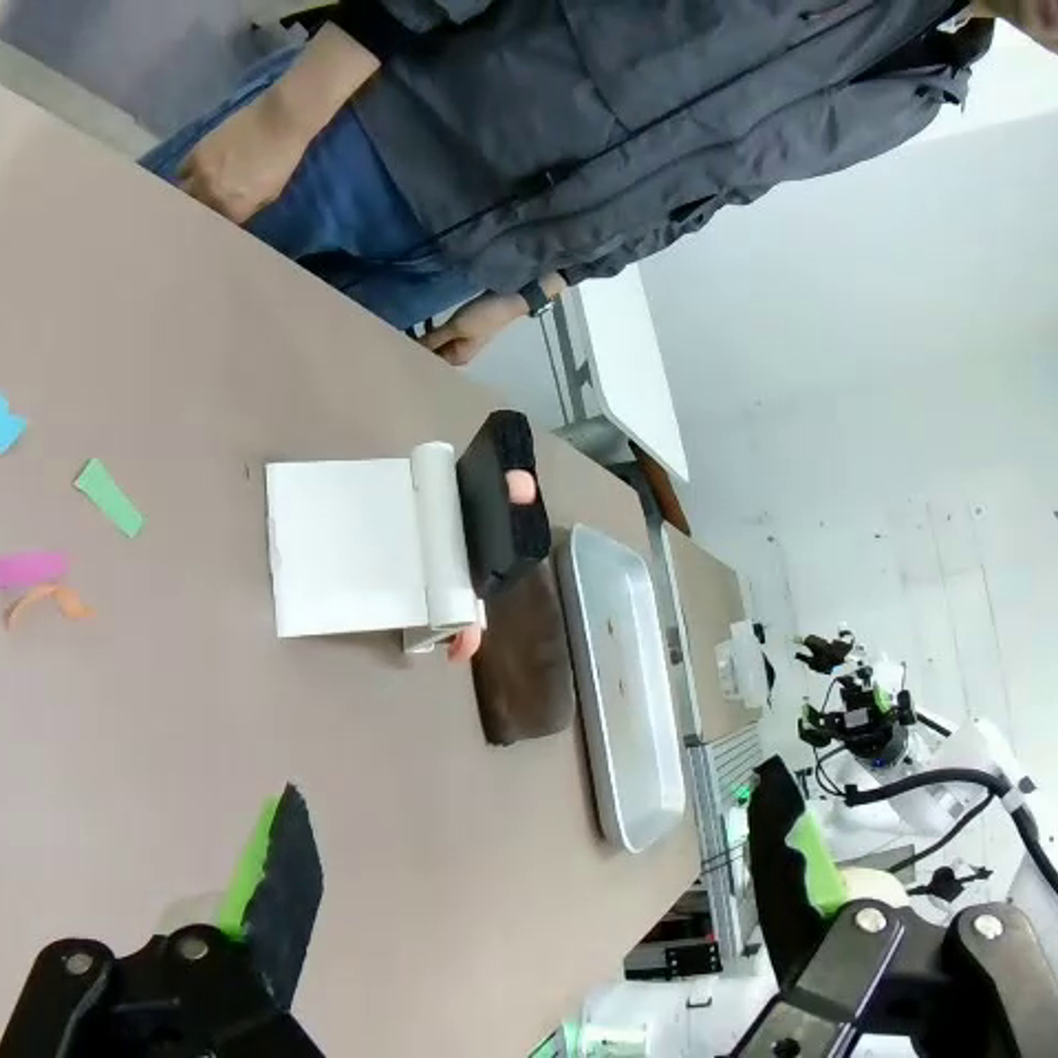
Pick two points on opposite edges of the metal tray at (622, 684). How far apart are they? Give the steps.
Physical span ≈ 36.4 cm
Edge pixels: (598, 531), (648, 847)
Apparent span = sqrt((648 - 598)^2 + (847 - 531)^2) = 320 px
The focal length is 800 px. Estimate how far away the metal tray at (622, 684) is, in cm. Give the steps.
Distance from the camera = focal length * physical span / apparent span = 800 * 36.4 / 320 = 91.0 cm
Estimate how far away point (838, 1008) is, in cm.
7.4
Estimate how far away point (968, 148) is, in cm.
200.3
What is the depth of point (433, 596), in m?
0.45
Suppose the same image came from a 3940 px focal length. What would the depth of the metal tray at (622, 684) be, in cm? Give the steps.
Distance from the camera = focal length * physical span / apparent span = 3940 * 36.4 / 320 = 448.2 cm
